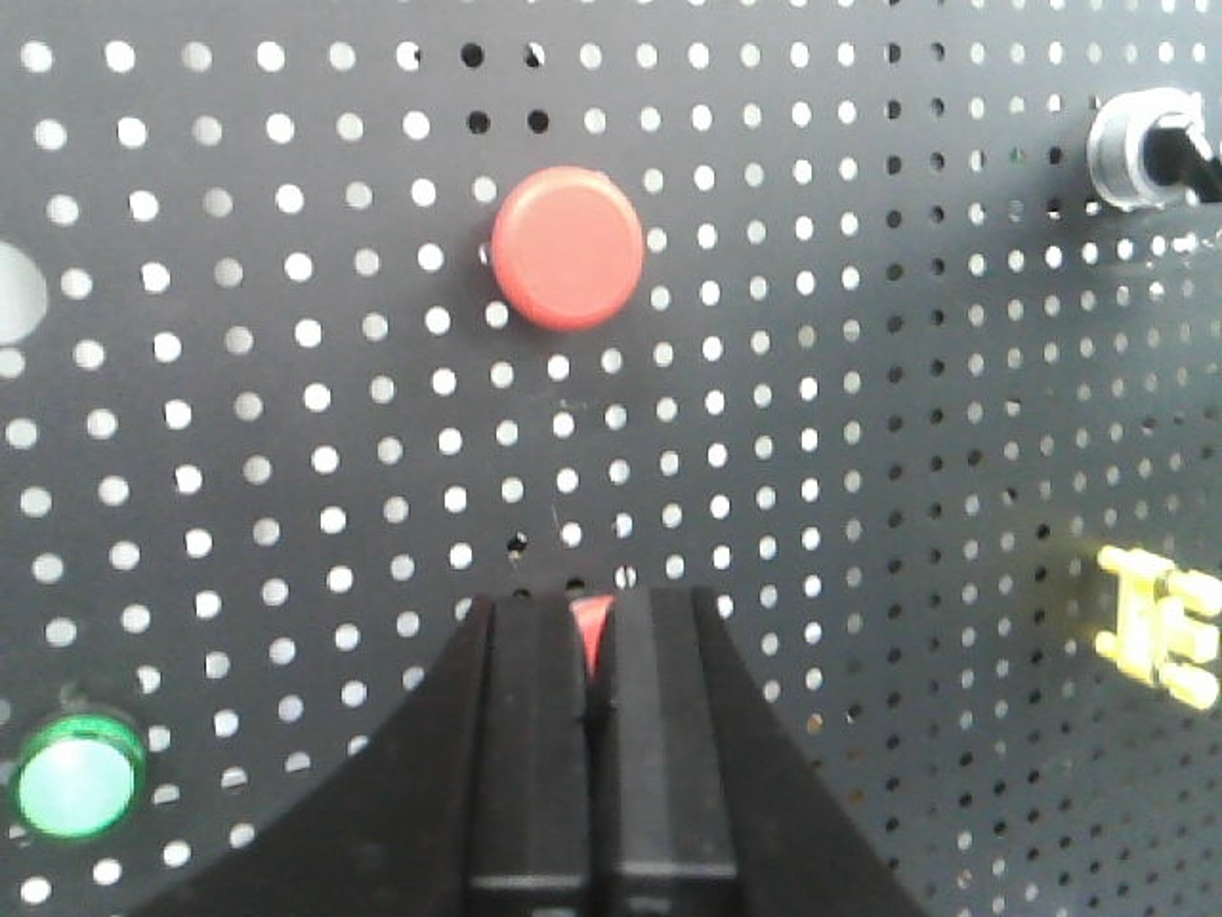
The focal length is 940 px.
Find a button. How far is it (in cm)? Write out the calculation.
Location: (566, 234)
Edge pixels: (567, 167), (567, 329)
Span in the image = 329 − 167 = 162 px
Physical span ≈ 4.0 cm
Depth = focal length × physical span ÷ span in the image = 940 × 4.0 ÷ 162 = 23.2 cm
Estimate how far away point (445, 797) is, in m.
0.07
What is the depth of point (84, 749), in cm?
22.0
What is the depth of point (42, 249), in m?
0.21
